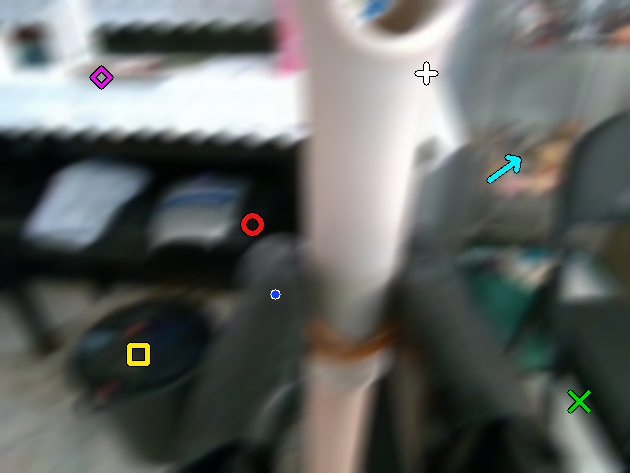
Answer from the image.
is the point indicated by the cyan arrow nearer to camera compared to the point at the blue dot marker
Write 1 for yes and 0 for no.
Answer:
0
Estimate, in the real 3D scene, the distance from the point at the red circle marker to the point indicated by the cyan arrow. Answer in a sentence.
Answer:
The point indicated by the cyan arrow lies at a distance from the point at the red circle marker of about 82.3 centimeters.
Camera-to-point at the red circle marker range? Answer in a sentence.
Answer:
Seen from the camera, the point at the red circle marker lies at a depth of 88.3 centimeters.
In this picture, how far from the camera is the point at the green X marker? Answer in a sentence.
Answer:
Relative to the camera, the point at the green X marker sits at a depth of 60.1 centimeters.
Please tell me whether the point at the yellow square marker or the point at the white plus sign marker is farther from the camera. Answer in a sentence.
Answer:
Comparing the point at the yellow square marker with the point at the white plus sign marker, the object at greater depth is the point at the yellow square marker.
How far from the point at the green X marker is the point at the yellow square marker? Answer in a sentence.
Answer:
From the point at the yellow square marker to the point at the green X marker it is 78.6 centimeters.
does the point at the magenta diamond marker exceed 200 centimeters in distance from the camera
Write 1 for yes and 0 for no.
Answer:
0
